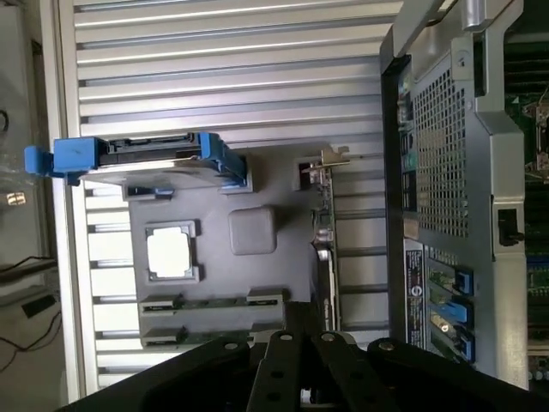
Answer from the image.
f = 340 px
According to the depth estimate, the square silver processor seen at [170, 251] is 35 cm from the camera.
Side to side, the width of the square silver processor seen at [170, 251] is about 5 cm.
